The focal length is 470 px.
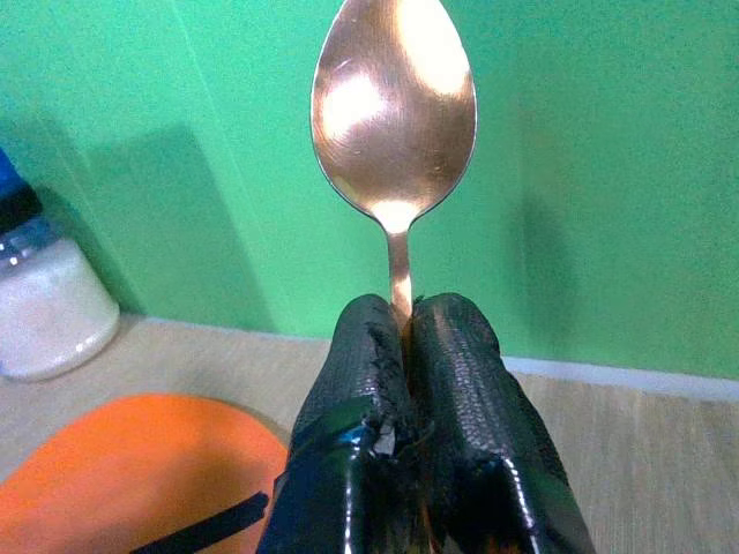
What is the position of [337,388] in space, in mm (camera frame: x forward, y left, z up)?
(67, 4, -17)

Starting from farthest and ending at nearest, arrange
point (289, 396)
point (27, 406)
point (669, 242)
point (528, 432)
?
point (27, 406), point (289, 396), point (669, 242), point (528, 432)

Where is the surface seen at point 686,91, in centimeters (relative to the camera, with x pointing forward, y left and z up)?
(19.3, -13.2, 7.5)

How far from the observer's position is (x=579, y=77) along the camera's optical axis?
0.674 ft

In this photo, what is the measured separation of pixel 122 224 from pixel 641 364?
1.345 ft

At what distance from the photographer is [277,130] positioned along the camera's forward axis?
0.945 feet

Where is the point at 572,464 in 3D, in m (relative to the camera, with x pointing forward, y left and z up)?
(0.250, -0.109, -0.103)

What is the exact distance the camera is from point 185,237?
381 millimetres

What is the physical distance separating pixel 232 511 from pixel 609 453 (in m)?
0.21

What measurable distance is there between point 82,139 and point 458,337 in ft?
1.28

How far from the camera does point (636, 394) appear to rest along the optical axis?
27.7 cm

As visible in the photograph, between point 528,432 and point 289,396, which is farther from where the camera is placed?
point 289,396

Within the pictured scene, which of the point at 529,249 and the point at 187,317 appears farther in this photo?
the point at 187,317

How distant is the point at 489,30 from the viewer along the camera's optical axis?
208 mm

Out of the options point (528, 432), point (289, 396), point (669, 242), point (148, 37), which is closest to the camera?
point (528, 432)

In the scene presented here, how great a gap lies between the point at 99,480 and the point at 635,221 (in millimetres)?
362

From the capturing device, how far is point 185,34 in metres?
0.27

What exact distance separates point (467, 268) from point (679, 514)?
0.522 feet

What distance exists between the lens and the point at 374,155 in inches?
4.54

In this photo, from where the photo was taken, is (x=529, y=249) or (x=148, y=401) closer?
(x=529, y=249)

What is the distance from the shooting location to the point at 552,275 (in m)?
0.27

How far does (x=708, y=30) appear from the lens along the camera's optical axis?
7.06 inches

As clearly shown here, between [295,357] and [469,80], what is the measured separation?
0.30m
